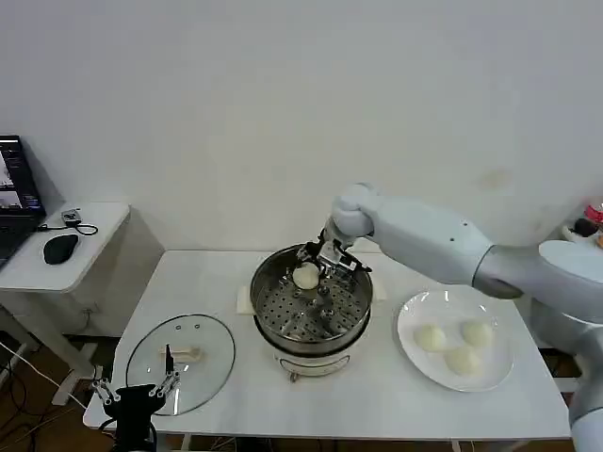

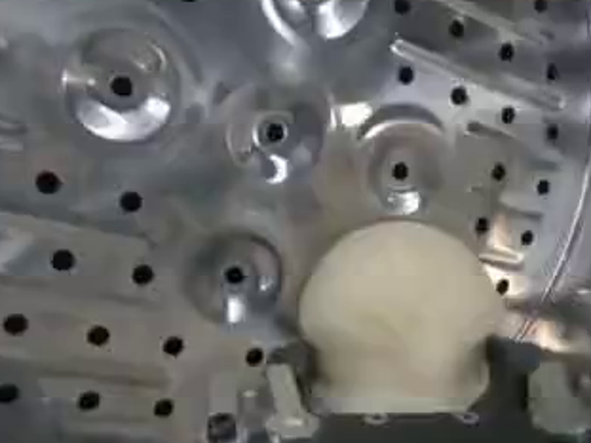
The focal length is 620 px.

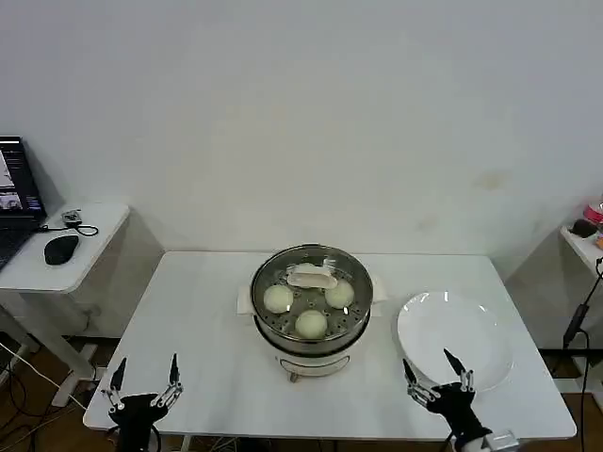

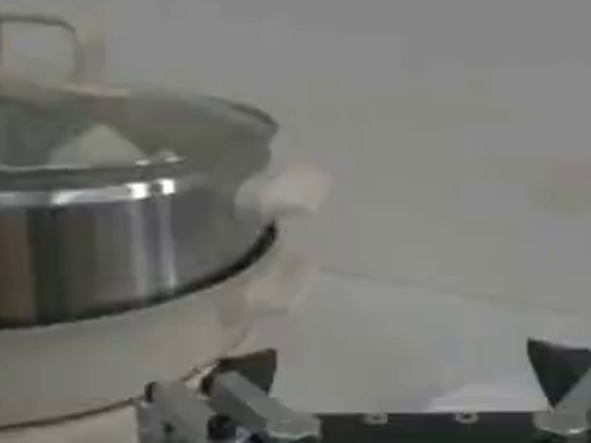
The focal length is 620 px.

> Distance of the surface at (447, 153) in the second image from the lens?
23.3cm.
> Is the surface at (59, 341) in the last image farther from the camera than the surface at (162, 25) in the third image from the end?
Yes.
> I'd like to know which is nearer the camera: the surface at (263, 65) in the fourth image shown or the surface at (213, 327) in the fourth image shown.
The surface at (213, 327) in the fourth image shown.
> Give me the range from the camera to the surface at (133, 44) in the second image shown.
19.7cm.
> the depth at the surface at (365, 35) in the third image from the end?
21.6cm.
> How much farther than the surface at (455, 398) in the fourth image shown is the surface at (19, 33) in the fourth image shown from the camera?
31.8cm.
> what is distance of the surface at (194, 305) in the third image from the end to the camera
22.2cm.
